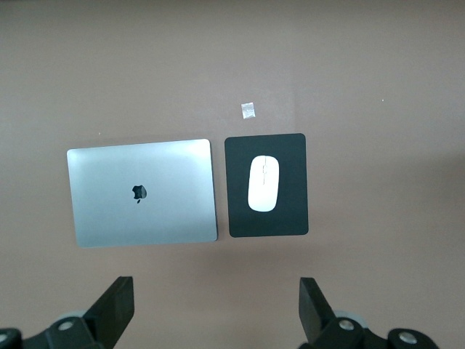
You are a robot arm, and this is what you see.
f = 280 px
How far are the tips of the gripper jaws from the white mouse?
Something like 16.1 inches.

